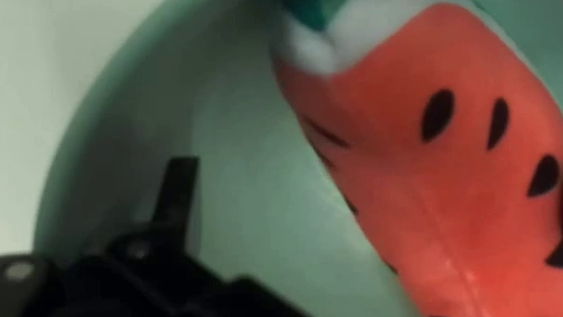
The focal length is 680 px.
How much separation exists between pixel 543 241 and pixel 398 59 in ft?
0.186

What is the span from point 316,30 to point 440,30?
1.02 inches

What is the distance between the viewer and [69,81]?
195 mm

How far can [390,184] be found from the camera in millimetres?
148

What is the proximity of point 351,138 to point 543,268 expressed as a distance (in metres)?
0.055

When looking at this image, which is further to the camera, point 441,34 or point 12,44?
point 12,44

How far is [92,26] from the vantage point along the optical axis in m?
0.186

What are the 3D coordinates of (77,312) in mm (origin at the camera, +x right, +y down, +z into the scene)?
(-33, 25, 112)

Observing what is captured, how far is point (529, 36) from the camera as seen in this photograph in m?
0.174

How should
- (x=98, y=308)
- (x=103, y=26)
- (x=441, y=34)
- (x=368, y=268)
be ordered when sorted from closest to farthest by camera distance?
1. (x=98, y=308)
2. (x=441, y=34)
3. (x=103, y=26)
4. (x=368, y=268)

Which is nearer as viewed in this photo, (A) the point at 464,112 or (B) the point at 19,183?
(A) the point at 464,112

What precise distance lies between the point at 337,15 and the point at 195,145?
5.6 cm

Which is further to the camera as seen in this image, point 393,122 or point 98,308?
point 393,122

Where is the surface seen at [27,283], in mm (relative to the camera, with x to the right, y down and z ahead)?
(-39, 19, 105)

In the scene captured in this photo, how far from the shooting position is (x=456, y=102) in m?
0.142

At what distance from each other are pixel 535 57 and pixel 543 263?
0.175ft

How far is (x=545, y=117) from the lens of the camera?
0.152 meters

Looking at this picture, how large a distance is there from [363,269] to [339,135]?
76mm

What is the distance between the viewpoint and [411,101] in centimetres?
13.9

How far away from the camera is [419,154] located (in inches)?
5.66

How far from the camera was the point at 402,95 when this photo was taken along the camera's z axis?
138mm

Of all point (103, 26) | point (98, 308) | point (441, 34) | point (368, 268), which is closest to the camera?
point (98, 308)

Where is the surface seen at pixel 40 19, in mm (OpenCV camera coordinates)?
(-68, -39, 185)
